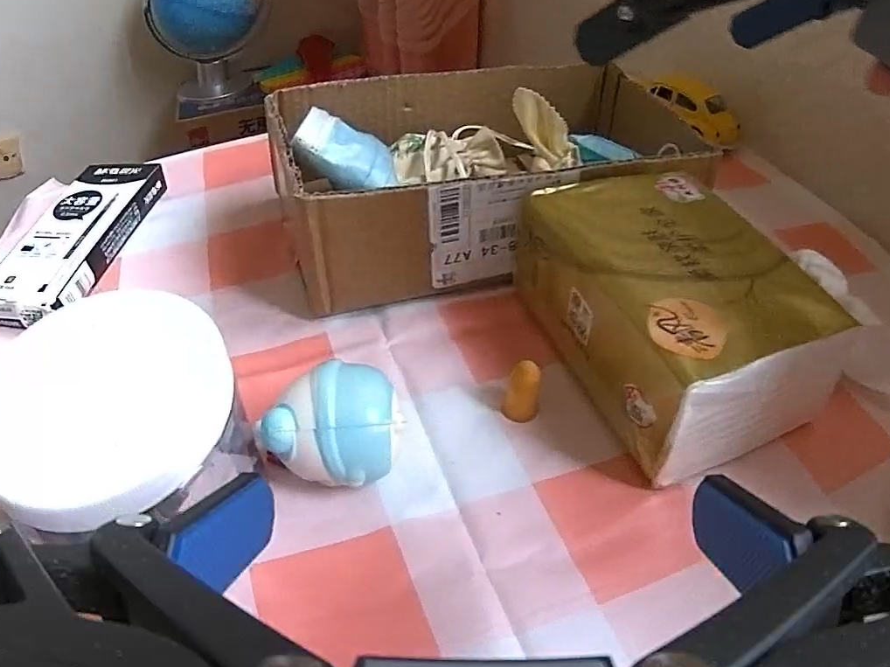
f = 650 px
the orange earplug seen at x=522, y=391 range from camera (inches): 10.3
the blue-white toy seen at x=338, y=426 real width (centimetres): 4.7
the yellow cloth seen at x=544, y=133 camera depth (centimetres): 36.2
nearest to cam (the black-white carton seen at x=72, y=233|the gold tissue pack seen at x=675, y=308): gold tissue pack
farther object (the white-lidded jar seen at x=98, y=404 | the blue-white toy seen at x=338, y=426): blue-white toy
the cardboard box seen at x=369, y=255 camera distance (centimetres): 29.4
